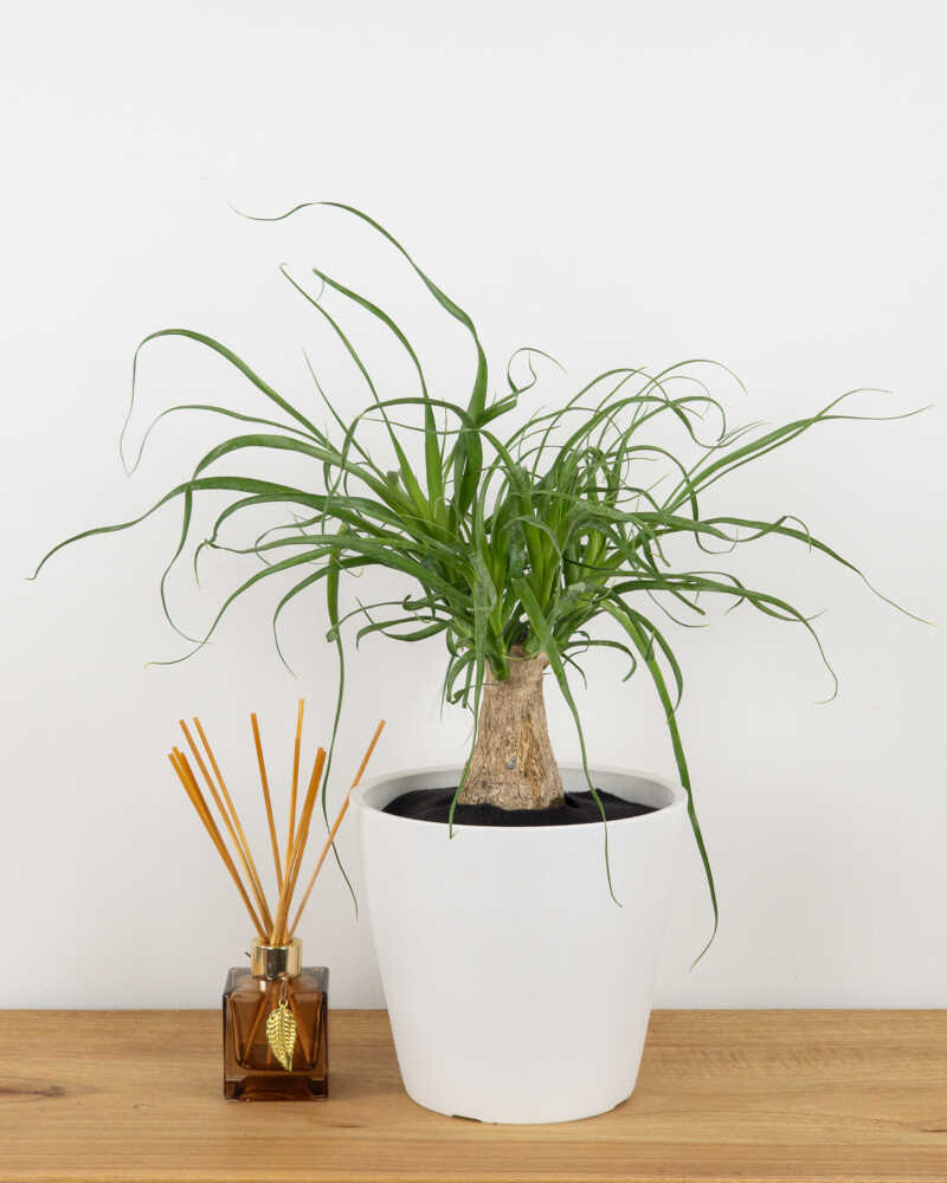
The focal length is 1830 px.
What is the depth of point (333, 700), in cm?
115.3
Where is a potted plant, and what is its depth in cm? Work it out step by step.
Pixel: (509, 628)
Endpoints: (367, 217), (552, 1118)
Size in pixels = sqrt((552 - 367)^2 + (1118 - 217)^2) = 920 px
True size ≈ 49.0 cm
Depth = focal length * true size / size in pixels = 1830 * 49.0 / 920 = 97.5 cm
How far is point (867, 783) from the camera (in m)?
1.17
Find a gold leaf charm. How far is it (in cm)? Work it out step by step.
Pixel: (282, 1034)
Endpoints: (279, 1003), (287, 1071)
Size in pixels = sqrt((287 - 279)^2 + (1071 - 1003)^2) = 68 px
True size ≈ 3.7 cm
Depth = focal length * true size / size in pixels = 1830 * 3.7 / 68 = 99.6 cm
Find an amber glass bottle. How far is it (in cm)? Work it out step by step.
Pixel: (276, 1027)
Endpoints: (274, 1099), (278, 945)
Size in pixels = sqrt((278 - 274)^2 + (1099 - 945)^2) = 154 px
True size ≈ 8.4 cm
Depth = focal length * true size / size in pixels = 1830 * 8.4 / 154 = 99.8 cm
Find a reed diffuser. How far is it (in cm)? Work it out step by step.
Pixel: (275, 951)
Endpoints: (250, 717), (282, 1097)
Size in pixels = sqrt((282 - 250)^2 + (1097 - 717)^2) = 381 px
True size ≈ 20.9 cm
Depth = focal length * true size / size in pixels = 1830 * 20.9 / 381 = 100.4 cm
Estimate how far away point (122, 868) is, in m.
1.16
